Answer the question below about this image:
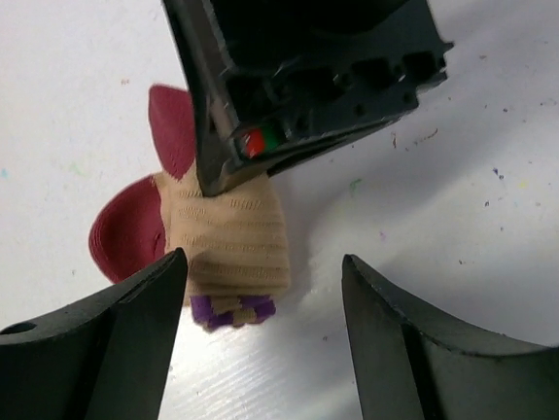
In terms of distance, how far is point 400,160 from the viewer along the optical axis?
7.74 inches

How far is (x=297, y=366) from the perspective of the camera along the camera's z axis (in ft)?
0.611

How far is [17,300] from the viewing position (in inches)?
9.12

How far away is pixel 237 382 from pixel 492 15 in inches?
9.22

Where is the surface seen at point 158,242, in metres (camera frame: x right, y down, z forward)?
(-0.065, 0.018, 0.206)

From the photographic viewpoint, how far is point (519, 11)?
7.84 inches

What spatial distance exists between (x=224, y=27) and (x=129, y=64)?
7.94 inches

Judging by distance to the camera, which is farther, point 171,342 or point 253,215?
point 253,215

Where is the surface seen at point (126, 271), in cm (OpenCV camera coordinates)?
(-7.9, 3.2, 19.7)

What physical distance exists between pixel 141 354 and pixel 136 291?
17 millimetres

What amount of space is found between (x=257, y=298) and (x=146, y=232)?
80 mm

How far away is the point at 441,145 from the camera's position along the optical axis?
194mm

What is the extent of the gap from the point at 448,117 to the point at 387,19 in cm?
11.0

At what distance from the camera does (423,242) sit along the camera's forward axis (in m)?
0.185

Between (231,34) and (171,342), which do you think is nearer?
(231,34)

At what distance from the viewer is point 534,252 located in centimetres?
17.3

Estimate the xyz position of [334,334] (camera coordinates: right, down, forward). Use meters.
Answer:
(0.027, 0.061, 0.185)

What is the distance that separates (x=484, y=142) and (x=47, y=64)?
286mm

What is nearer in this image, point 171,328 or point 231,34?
point 231,34

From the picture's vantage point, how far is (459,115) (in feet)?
0.639

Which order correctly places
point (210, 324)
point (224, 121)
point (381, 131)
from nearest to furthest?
point (224, 121)
point (210, 324)
point (381, 131)

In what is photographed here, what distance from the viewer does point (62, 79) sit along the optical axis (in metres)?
0.261

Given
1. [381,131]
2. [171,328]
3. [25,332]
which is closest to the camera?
[25,332]
